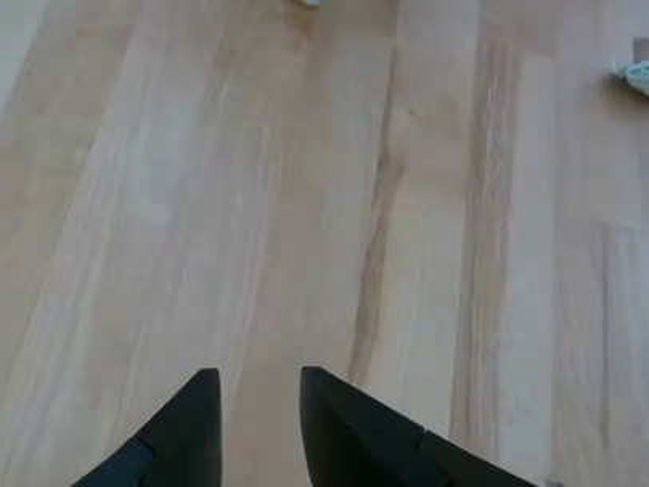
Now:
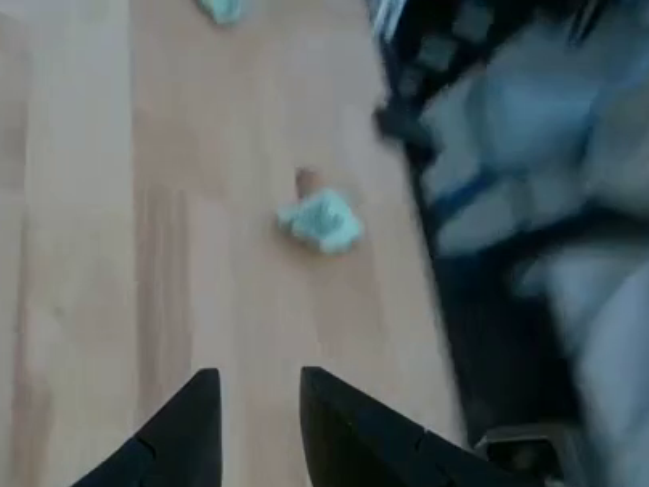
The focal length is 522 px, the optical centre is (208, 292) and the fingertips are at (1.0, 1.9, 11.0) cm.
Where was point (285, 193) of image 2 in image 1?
[620, 56]
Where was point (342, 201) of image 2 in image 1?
out of view
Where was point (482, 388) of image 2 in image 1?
out of view
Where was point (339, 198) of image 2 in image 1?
out of view
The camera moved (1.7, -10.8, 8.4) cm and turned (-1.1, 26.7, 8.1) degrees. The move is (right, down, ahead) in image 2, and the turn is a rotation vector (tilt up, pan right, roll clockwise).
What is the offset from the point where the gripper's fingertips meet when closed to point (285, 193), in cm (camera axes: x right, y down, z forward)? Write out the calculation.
Same point in image 1: (620, 56)
Lens distortion: small
Corrected for the turn = (620, 56) rotated by (1.1, -26.7, -8.1) degrees = (289, 60)
Parallax in y = 60 - 193 = -133 px
Pixels from centre = 60 - 292 = -232 px
Depth = (focal length * move down - pixels from centre * move ahead) / parallax = (522 * (-10.8) - (-232) * 8.4) / (-133) = (-5637.6 - (-1948.8)) / (-133) = -3688.8 / (-133) = 27.7 cm
Right of the camera = (x - centre x) * depth / focal length = (285 - 208) * 27.7 / 522 = 4.1 cm
Down from the camera = (y - centre y) * depth / focal length = (193 - 292) * 27.7 / 522 = -5.3 cm
Offset = (right, down, depth) - fingertips = (4.1, -5.3, 27.7) - (1.0, 1.9, 11.0) = (3.1, -7.2, 16.7) cm
If I closed now, would that point be between the fingertips? no
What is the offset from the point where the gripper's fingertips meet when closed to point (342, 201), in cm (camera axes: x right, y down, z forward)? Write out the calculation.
Same point in image 1: out of view, so can't triangulate
Depth: about 28.4 cm
Right of the camera = (x - centre x) * depth / focal length = (342 - 208) * 28.4 / 522 = 7.3 cm
Down from the camera = (y - centre y) * depth / focal length = (201 - 292) * 28.4 / 522 = -5.0 cm
Offset = (right, down, depth) - fingertips = (7.3, -5.0, 28.4) - (1.0, 1.9, 11.0) = (6.3, -6.9, 17.4) cm
If I closed now, would that point be between the fingertips? no
